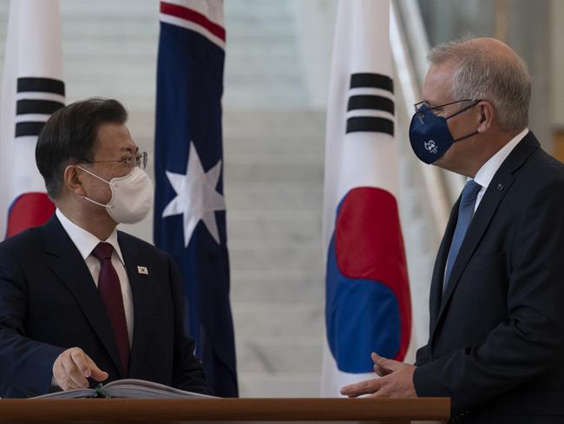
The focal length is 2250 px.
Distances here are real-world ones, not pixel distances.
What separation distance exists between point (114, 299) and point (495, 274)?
124 cm

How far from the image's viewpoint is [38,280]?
5816 millimetres

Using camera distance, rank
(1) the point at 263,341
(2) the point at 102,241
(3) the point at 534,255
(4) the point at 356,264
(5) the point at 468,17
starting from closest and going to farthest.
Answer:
(3) the point at 534,255, (2) the point at 102,241, (4) the point at 356,264, (1) the point at 263,341, (5) the point at 468,17

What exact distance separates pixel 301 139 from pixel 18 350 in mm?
8732

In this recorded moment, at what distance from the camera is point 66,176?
242 inches

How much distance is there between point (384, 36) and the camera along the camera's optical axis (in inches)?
339

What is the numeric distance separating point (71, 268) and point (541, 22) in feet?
29.5

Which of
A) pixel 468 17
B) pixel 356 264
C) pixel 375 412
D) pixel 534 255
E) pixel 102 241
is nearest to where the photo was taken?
pixel 375 412

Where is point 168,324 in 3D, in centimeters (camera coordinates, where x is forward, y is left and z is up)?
(618, 31, -31)

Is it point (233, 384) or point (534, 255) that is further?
point (233, 384)

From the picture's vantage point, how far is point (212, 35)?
8546mm

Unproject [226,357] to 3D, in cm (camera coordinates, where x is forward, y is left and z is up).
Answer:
(827, 21, -53)

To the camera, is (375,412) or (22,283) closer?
(375,412)

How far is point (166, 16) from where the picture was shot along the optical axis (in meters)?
8.47

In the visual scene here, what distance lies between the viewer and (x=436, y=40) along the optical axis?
13.6m

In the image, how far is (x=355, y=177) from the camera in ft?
27.5

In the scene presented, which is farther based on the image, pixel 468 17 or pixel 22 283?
pixel 468 17

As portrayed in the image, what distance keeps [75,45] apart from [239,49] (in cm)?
129

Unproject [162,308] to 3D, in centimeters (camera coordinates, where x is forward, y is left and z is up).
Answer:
(616, 33, -26)

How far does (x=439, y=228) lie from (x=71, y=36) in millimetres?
5940

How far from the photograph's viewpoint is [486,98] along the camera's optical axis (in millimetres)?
5513

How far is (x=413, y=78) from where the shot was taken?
13354mm

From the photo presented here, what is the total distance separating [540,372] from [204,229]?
356cm
